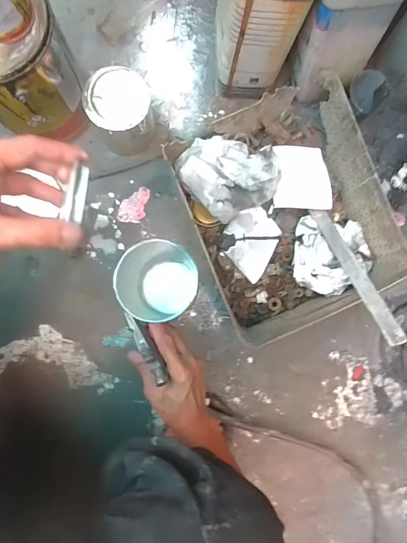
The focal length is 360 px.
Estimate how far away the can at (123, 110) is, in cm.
60.5
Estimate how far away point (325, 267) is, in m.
0.584
